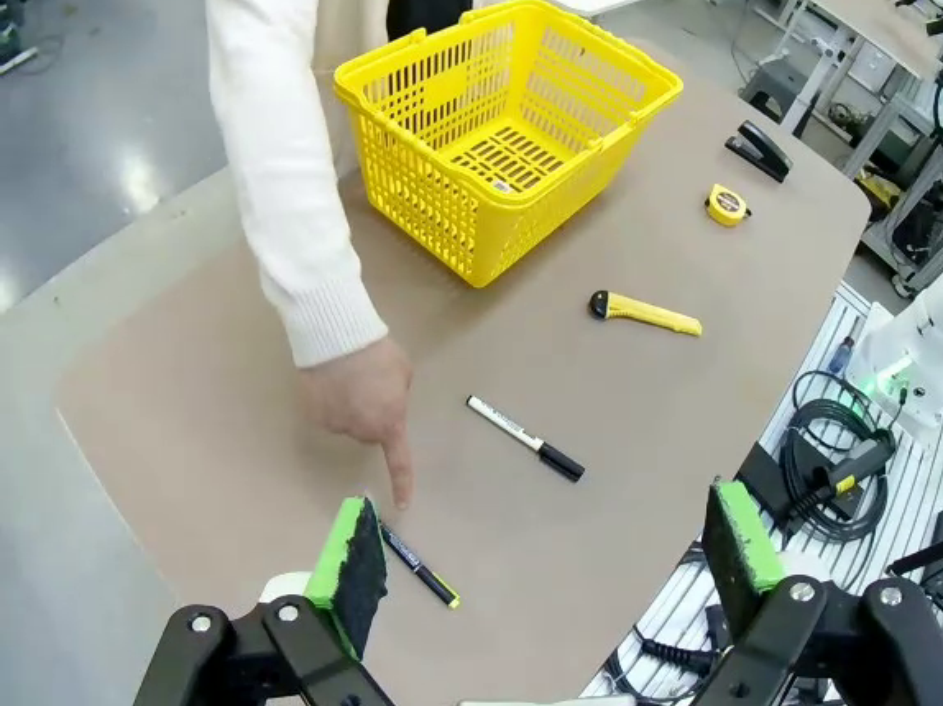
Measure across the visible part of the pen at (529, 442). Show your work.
Physical size ≈ 13.6 cm
Edges: (466, 400), (580, 476)
Size in the image = √((580 - 466)² + (476 - 400)²) = 137 px
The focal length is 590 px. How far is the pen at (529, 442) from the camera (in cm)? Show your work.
Distance = focal length · physical size / size in the image = 590 · 13.6 / 137 = 58.6 cm
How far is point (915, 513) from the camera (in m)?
0.820
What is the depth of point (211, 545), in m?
0.462
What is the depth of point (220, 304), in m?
0.586
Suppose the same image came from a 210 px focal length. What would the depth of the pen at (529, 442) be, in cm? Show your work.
Distance = focal length · physical size / size in the image = 210 · 13.6 / 137 = 20.8 cm
